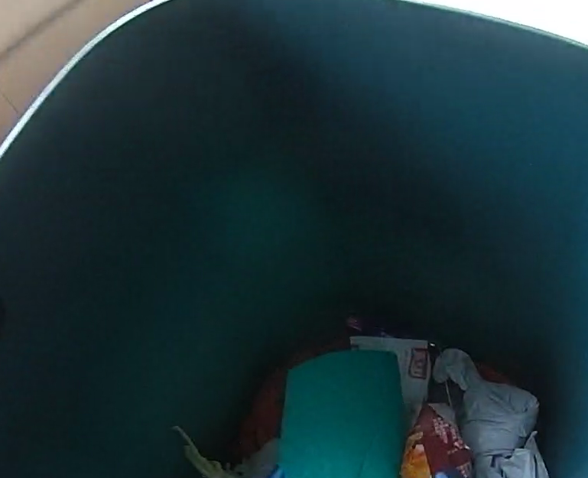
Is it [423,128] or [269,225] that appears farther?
[269,225]

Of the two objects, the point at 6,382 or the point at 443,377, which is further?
the point at 443,377

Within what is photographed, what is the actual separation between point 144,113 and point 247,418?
21.5 centimetres

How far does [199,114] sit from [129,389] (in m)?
0.125

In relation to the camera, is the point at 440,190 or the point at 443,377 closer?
the point at 440,190

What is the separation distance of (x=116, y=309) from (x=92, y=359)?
23 millimetres

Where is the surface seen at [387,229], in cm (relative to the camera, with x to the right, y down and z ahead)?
(4.6, -0.5, 28.2)

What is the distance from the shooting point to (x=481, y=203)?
0.228 meters

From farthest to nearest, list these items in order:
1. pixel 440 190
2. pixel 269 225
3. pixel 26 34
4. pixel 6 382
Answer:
pixel 26 34
pixel 269 225
pixel 440 190
pixel 6 382

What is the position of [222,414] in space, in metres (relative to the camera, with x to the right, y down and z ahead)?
(-0.044, 0.103, 0.325)

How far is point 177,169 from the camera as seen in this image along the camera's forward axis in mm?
229

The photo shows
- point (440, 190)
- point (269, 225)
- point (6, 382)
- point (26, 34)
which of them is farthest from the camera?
point (26, 34)

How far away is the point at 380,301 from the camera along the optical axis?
1.107 feet

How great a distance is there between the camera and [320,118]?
0.227 metres

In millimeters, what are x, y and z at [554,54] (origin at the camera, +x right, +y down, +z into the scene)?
(73, -57, 147)

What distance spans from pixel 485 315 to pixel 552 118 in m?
0.153

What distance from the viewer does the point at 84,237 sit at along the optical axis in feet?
0.665

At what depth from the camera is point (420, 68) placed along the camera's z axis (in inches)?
7.08

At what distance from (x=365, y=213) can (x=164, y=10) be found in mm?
142

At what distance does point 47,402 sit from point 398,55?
0.584 ft

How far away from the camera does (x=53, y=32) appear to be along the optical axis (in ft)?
1.945

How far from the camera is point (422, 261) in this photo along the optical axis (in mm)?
290

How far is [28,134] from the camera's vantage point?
16.8 centimetres
